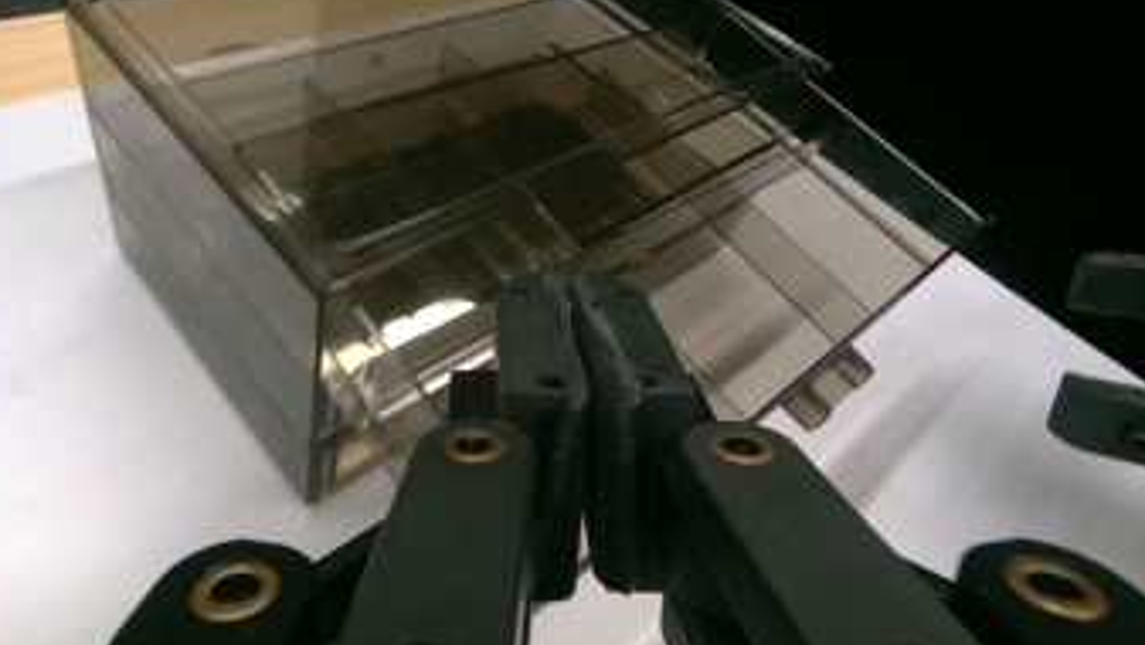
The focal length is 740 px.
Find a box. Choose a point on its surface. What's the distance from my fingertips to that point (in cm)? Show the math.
Where the fingertips would meet: pixel (579, 342), depth ≈ 11.2 cm
Box: pixel (280, 103), depth ≈ 28.5 cm
Ahead = object depth - fingertip depth = 28.5 - 11.2 = 17.3 cm
Right of the fingertips ≈ -10.0 cm
Down from the fingertips ≈ -9.0 cm
Distance = √(ahead² + right² + down²) = √(17.3² + (-10.0)² + (-9.0)²) = 21.9 cm
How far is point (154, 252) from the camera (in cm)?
24.6
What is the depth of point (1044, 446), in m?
0.335
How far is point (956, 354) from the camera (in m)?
0.362
